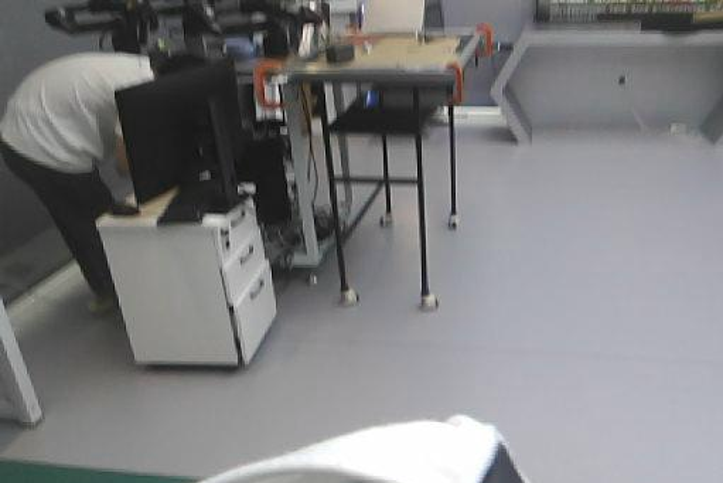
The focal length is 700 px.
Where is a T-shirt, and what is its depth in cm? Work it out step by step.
Pixel: (61, 121)
Edge pixels: (41, 163), (99, 53)
Span in pixels = sqrt((99 - 41)^2 + (163 - 53)^2) = 124 px
True span ≈ 42.3 cm
Depth = focal length * true span / span in pixels = 700 * 42.3 / 124 = 238.8 cm
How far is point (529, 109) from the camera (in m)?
5.18
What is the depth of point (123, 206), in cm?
234.5
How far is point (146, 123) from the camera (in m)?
2.07
